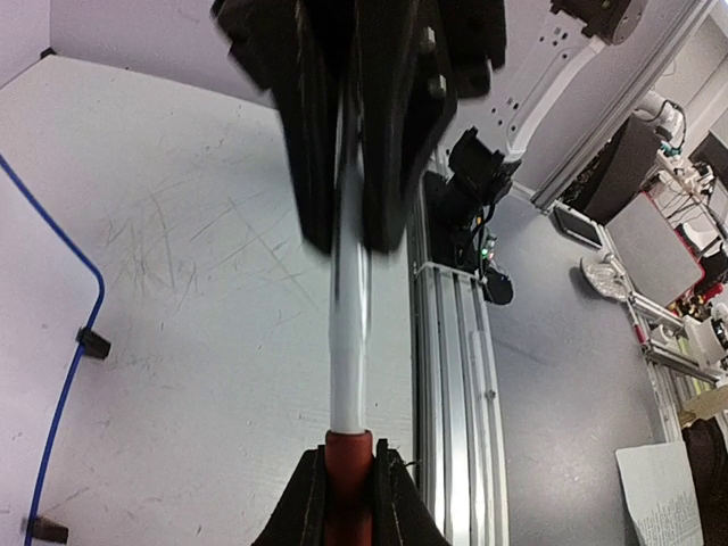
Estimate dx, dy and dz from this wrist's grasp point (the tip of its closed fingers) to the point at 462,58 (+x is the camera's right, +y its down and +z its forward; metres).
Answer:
(0.039, -0.128, 0.030)

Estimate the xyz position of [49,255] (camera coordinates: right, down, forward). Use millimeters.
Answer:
(-230, -8, 230)

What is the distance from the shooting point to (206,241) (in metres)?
0.40

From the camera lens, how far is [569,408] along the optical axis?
1.462 feet

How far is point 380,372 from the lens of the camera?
1.275 ft

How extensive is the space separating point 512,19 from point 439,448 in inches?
23.88

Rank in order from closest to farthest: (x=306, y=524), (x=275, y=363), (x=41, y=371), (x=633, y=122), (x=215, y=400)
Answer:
(x=306, y=524) < (x=41, y=371) < (x=215, y=400) < (x=275, y=363) < (x=633, y=122)

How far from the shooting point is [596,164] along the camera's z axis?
99.7 centimetres

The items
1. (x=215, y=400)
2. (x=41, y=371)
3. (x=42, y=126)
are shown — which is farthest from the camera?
(x=42, y=126)

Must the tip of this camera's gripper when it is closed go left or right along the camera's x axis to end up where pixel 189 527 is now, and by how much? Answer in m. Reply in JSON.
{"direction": "left", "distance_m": 0.127}

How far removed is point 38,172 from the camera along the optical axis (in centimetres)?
35.7

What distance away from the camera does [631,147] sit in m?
1.01

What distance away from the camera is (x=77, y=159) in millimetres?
393

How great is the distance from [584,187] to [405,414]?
1.02 metres

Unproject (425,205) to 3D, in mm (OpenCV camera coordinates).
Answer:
(109, -92, 578)

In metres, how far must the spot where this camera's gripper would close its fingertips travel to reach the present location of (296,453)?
0.24

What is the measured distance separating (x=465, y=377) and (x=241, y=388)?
0.805 ft

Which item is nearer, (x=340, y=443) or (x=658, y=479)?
(x=340, y=443)

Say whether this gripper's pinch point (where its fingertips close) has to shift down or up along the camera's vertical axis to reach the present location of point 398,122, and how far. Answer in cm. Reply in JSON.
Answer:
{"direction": "up", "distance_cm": 8.6}

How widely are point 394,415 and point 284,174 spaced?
1.125 ft

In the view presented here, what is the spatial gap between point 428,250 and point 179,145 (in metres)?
0.37

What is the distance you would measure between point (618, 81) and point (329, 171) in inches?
29.02

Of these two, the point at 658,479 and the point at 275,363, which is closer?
the point at 275,363

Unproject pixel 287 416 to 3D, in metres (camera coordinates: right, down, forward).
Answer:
(-0.059, 0.134, 0.323)

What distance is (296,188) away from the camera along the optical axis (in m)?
0.09

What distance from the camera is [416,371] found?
0.41 meters

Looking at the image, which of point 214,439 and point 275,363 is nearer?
point 214,439
